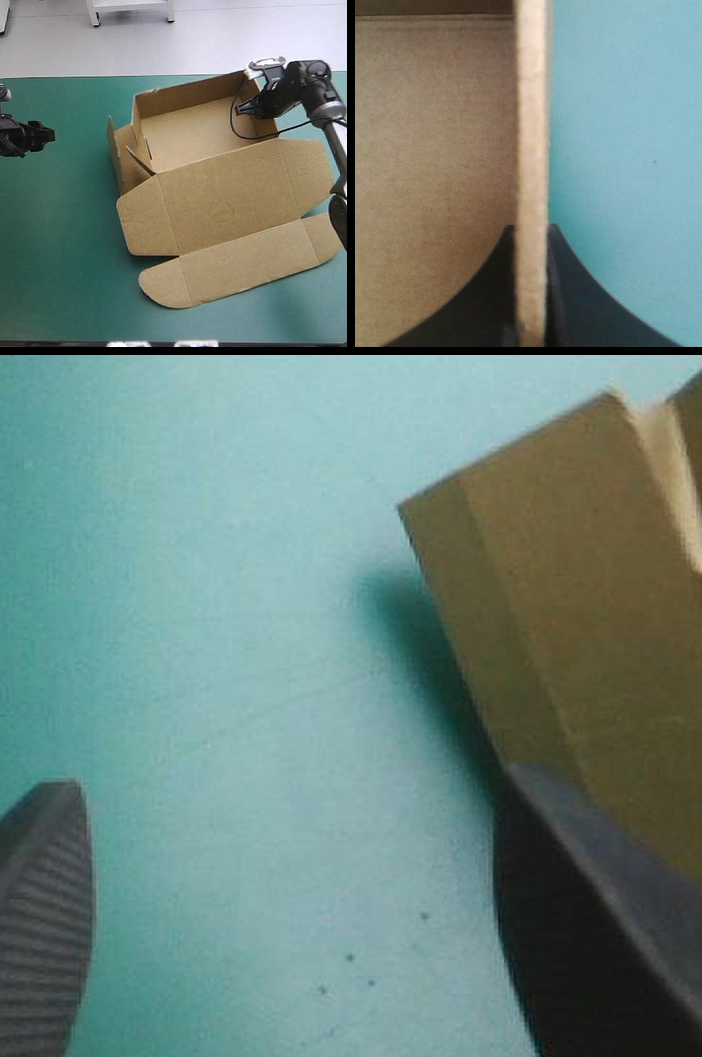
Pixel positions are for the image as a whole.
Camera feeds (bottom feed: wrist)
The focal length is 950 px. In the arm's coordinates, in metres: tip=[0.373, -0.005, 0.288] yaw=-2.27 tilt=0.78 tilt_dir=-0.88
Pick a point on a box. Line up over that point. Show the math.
Box: pixel (579, 600)
Going straight down, the gripper lands at: (178, 938)
Offset right in the image ≈ 0.111 m
Offset up in the image ≈ 0.090 m
Image right, in the arm's axes = (cos(yaw), sin(yaw)) = (cos(-2.27), sin(-2.27)) = (-0.644, -0.765)
Image up, in the arm's axes = (-sin(yaw), cos(yaw)) = (0.765, -0.644)
Move = offset right × image right + offset up × image up = 0.111 × (-0.644, -0.765) + 0.090 × (0.765, -0.644) = (-0.003, -0.143) m
New position = tip + move = (0.373, -0.005) + (-0.003, -0.143) = (0.370, -0.148) m
Distance to move = √((-0.003)² + (-0.143)²) = 0.143 m
Already lined up (within 0.02 m)? 0.143 ≥ 0.02, so no
